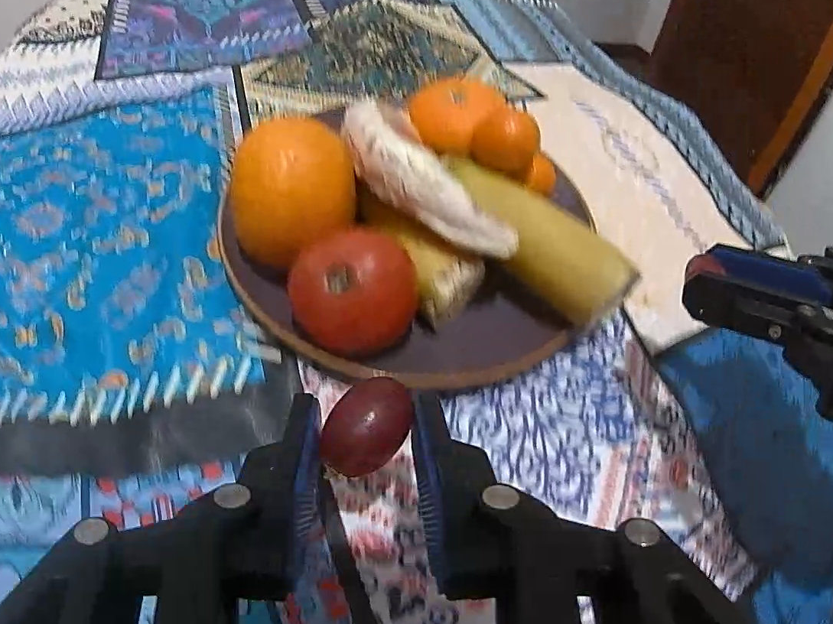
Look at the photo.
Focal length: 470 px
- Could you tell me whether the red tomato at <353, 287> would fit into a gap 0.11 metres wide?
[A] No
[B] Yes
- B
- which one is more distant the large orange at <293, 173> or the brown plate at <505, 331>
[A] the brown plate
[B] the large orange
- A
- Camera distance of the red tomato at <353, 287>?
[A] 0.16 metres
[B] 0.27 metres
[C] 0.10 metres
- A
